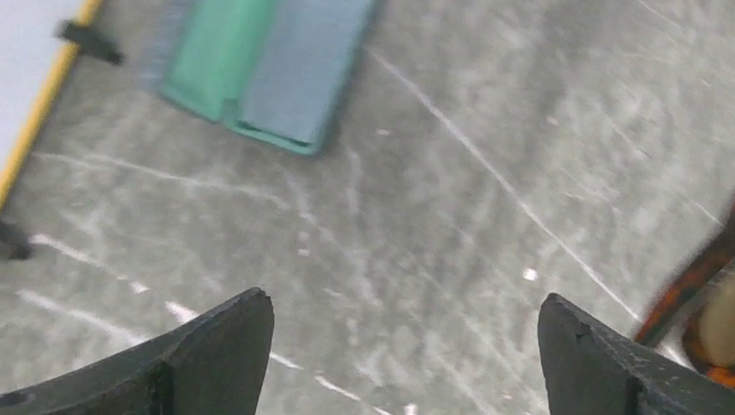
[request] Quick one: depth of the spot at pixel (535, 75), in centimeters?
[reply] 35.1 centimeters
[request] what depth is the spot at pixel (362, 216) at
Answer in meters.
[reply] 0.364 meters
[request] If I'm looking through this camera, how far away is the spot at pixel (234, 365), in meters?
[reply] 0.122 meters
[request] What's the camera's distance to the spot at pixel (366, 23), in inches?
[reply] 14.9 inches
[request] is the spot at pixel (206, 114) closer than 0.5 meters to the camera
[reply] Yes
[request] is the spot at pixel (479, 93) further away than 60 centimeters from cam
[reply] No
